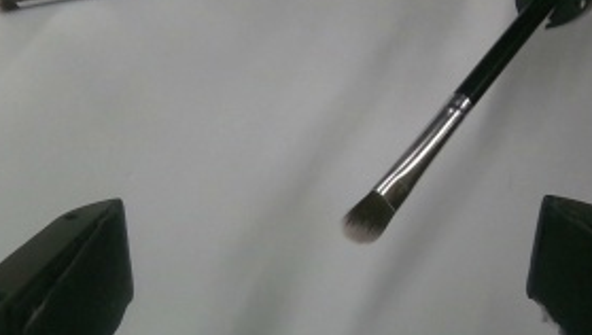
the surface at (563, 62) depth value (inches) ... 9
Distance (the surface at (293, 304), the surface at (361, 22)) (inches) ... 5
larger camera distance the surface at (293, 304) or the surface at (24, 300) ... surface at (293, 304)
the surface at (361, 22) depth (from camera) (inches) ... 9
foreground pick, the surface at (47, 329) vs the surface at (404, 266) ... surface at (47, 329)
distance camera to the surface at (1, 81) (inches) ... 8
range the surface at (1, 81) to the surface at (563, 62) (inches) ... 10
